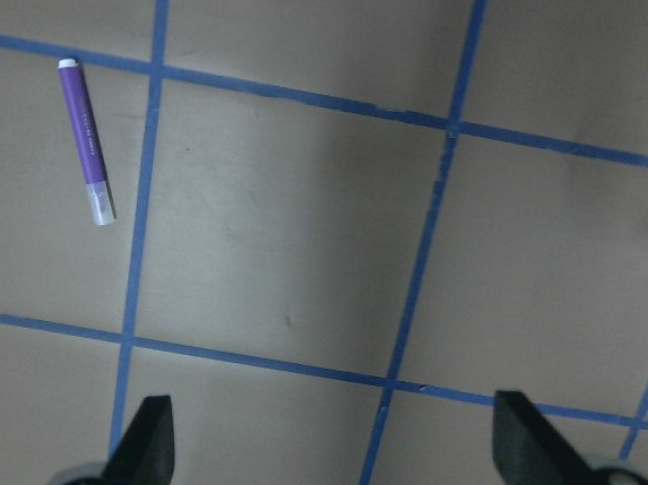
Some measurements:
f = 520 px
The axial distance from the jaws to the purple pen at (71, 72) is 27 cm.
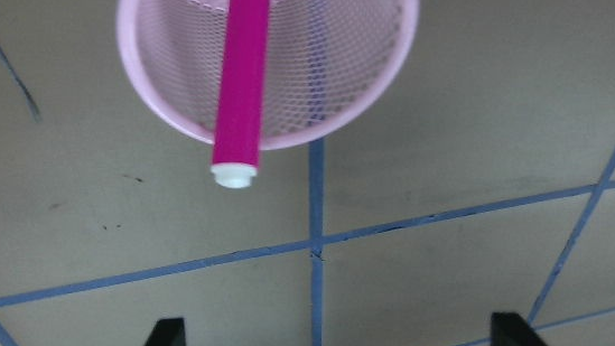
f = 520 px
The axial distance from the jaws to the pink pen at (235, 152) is 1 cm.
